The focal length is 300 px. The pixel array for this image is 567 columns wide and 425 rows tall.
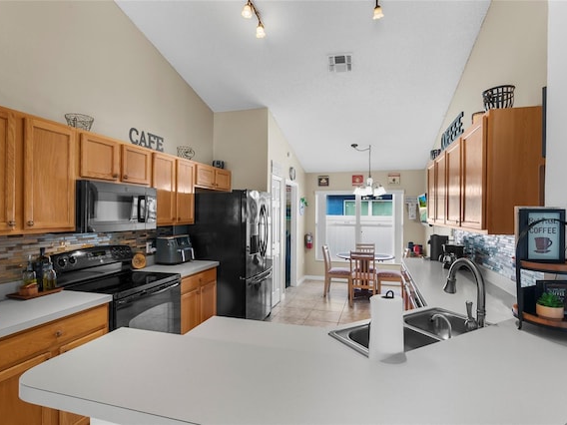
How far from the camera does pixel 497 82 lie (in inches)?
94.8

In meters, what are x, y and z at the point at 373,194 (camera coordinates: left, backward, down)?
(-1.54, -5.14, -0.31)

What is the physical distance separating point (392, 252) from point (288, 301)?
2.71m

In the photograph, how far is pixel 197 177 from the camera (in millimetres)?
3851

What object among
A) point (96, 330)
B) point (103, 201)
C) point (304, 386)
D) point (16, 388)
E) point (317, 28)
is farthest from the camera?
point (317, 28)

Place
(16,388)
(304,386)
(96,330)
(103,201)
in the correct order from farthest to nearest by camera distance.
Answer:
1. (103,201)
2. (96,330)
3. (16,388)
4. (304,386)

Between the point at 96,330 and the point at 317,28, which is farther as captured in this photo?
the point at 317,28

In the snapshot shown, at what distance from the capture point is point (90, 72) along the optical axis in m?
2.81

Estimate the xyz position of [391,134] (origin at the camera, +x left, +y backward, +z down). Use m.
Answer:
(-1.74, -4.85, -1.26)

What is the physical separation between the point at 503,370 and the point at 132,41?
159 inches

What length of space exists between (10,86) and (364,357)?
9.39 ft

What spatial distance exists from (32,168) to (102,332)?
3.97 ft

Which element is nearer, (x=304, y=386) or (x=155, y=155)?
(x=304, y=386)

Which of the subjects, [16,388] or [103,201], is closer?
[16,388]

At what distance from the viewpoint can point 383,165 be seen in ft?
20.2

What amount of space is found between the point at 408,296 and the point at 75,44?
3.98 m

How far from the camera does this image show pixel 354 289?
18.2 feet

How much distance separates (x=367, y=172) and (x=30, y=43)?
559 cm

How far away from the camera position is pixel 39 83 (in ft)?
7.83

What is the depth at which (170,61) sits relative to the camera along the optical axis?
3790 mm

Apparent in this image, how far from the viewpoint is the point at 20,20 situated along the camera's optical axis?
2.25 meters

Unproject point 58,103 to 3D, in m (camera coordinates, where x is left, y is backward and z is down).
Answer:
(1.85, -2.53, -0.90)

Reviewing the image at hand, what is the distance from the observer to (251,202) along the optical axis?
12.4 feet
